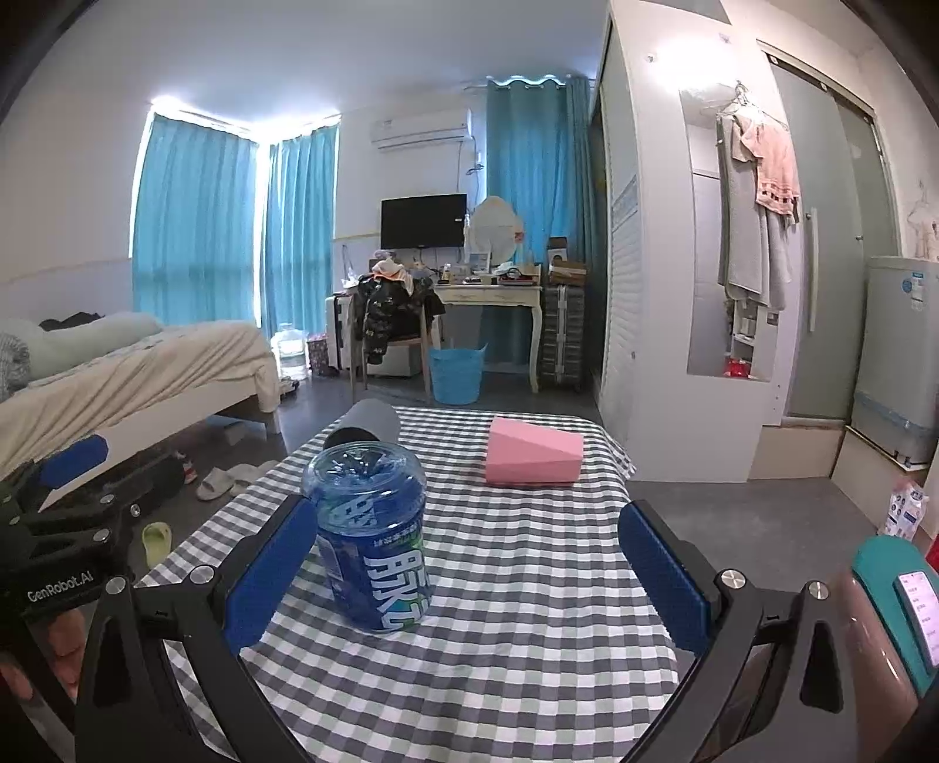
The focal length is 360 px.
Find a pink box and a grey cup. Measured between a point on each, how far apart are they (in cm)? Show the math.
Pink box: at (532, 452), depth ≈ 35.2 cm
Grey cup: at (370, 424), depth ≈ 36.4 cm
Gap across the image ≈ 16.6 cm
Depth gap = 36.4 - 35.2 = 1.2 cm
Straight-line distance = √(gap across the image² + depth gap²) = √(16.6² + 1.2²) = 16.6 cm
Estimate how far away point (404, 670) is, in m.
0.164
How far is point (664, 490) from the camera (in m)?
1.222
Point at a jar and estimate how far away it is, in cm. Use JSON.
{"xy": [373, 537], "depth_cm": 16.8}
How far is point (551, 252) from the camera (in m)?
2.517
